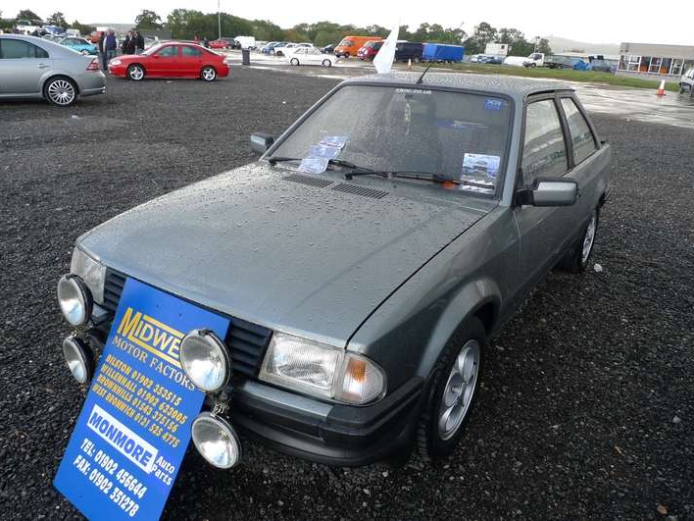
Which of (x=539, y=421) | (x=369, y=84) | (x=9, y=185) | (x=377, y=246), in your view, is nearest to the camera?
(x=377, y=246)

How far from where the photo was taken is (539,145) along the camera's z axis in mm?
3208

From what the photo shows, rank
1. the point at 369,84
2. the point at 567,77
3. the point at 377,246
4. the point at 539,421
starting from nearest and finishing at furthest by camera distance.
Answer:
the point at 377,246 < the point at 539,421 < the point at 369,84 < the point at 567,77

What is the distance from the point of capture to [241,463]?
8.01 ft

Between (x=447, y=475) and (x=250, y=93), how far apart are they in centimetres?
1656

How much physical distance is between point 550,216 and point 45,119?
10483 mm

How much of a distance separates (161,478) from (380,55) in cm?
363

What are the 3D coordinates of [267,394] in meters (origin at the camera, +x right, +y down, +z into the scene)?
(-0.28, 0.47, 1.88)

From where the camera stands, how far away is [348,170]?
9.96 feet

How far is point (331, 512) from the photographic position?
220 cm

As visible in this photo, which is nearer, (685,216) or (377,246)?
(377,246)

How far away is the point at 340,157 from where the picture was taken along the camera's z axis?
3.12 metres

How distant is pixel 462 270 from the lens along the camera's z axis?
7.45 feet

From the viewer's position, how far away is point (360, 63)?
146 feet

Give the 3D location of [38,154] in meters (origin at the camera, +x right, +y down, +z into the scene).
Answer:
(-4.52, -1.55, 7.83)

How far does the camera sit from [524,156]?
294cm

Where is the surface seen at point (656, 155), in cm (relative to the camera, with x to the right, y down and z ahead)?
(594, -201, 1035)

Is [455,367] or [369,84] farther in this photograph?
[369,84]

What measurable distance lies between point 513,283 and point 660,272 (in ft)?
8.91

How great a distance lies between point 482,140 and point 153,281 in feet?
6.09

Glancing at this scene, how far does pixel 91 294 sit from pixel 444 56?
176 ft

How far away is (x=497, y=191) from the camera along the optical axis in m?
2.77

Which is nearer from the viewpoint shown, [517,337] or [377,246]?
[377,246]
